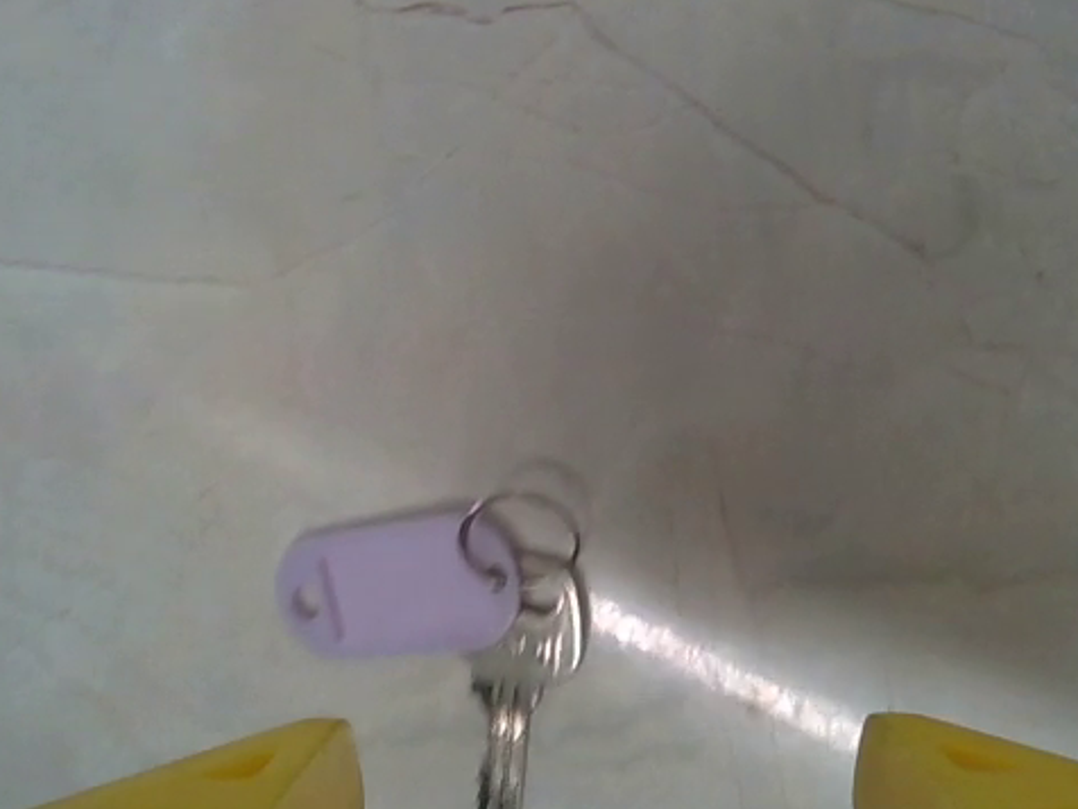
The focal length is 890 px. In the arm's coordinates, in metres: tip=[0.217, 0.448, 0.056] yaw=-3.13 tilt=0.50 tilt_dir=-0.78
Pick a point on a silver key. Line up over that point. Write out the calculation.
Silver key: at (537, 656)
Where the gripper would land: (701, 638)
Offset right in the image ≈ -0.026 m
Offset up in the image ≈ -0.007 m
Image right, in the arm's axes = (cos(yaw), sin(yaw)) = (cos(-3.13), sin(-3.13)) = (-1.000, -0.012)
Image up, in the arm's axes = (-sin(yaw), cos(yaw)) = (0.012, -1.000)
Move = offset right * image right + offset up * image up = -0.026 * (-1.000, -0.012) + (-0.007) * (0.012, -1.000) = (0.026, 0.007) m
Goal = tip + move = (0.217, 0.448) + (0.026, 0.007) = (0.243, 0.455) m
Length of the move = sqrt(0.026^2 + 0.007^2) = 0.027 m
Already lined up (within 0.02 m)? 0.027 >= 0.02, so no
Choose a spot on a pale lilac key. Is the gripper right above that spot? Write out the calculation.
Pale lilac key: at (381, 588)
Where the gripper would land: (701, 638)
Offset right in the image ≈ -0.054 m
Offset up in the image ≈ 0.003 m
Image right, in the arm's axes = (cos(yaw), sin(yaw)) = (cos(-3.13), sin(-3.13)) = (-1.000, -0.012)
Image up, in the arm's axes = (-sin(yaw), cos(yaw)) = (0.012, -1.000)
Move = offset right * image right + offset up * image up = -0.054 * (-1.000, -0.012) + 0.003 * (0.012, -1.000) = (0.054, -0.002) m
Goal = tip + move = (0.217, 0.448) + (0.054, -0.002) = (0.271, 0.446) m
Length of the move = sqrt(0.054^2 + (-0.002)^2) = 0.054 m
Lined up (within 0.02 m)? 0.054 >= 0.02, so no
